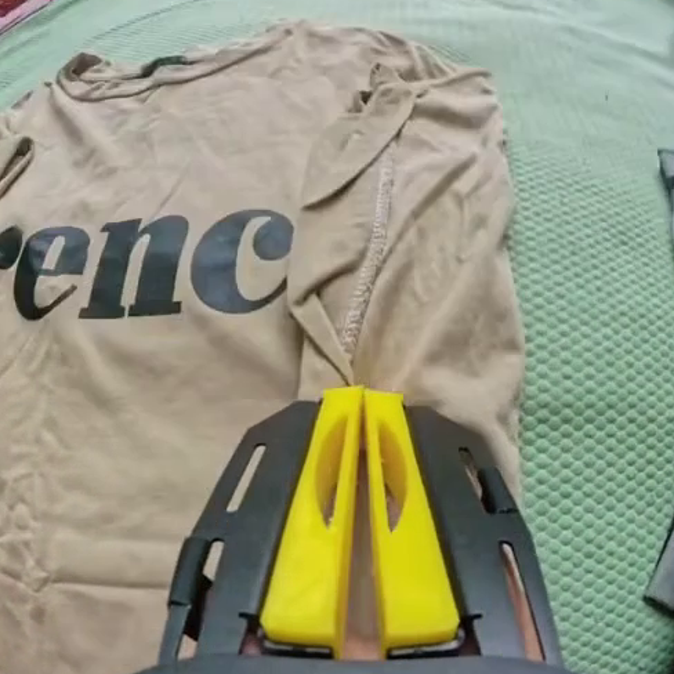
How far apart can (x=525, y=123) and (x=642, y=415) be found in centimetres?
20.9

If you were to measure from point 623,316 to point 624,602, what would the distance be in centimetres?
14.7

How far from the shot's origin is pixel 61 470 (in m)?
0.158

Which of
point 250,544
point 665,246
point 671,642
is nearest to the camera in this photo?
point 250,544

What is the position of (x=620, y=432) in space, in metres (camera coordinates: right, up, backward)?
(0.138, -0.042, -0.151)

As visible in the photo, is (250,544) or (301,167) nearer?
(250,544)

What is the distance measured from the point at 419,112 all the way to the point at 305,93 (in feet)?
0.260

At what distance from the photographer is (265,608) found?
0.056 meters

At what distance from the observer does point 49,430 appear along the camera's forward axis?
167mm

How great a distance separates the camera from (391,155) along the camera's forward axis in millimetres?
212

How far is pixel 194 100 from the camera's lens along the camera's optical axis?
24.9cm

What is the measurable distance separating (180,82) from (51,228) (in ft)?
0.487

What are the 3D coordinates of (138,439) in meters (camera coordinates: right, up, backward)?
(-0.094, -0.044, -0.164)

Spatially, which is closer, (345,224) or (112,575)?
(112,575)

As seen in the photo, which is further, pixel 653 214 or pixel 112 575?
pixel 653 214

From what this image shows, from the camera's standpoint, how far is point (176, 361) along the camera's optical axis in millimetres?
178

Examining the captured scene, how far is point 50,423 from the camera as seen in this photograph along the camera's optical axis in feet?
0.551

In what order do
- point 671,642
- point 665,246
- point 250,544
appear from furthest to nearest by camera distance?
point 665,246
point 671,642
point 250,544

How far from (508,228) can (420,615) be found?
19.4cm

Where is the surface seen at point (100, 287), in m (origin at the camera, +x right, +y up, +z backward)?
(-0.131, 0.031, -0.194)

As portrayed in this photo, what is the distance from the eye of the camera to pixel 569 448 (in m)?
0.151

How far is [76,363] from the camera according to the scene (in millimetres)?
180

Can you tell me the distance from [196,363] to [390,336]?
0.298 feet
